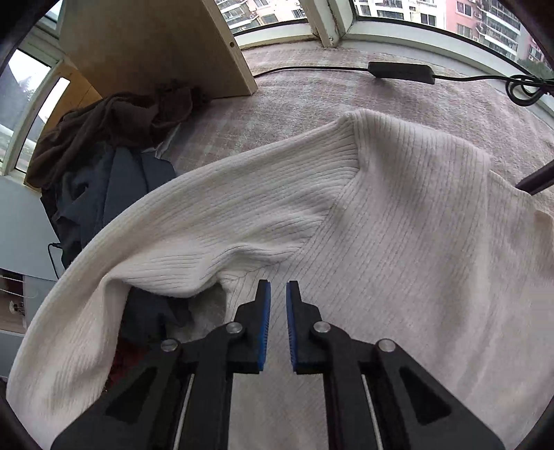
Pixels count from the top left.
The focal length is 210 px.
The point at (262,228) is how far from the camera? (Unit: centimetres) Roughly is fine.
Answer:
16cm.
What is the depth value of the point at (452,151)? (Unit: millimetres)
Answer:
108mm.
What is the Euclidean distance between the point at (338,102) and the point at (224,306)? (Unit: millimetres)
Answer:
208mm.
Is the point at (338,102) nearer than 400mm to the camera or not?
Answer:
Yes.
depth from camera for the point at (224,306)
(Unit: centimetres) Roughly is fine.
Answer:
17cm.
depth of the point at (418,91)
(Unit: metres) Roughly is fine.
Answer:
0.13m.
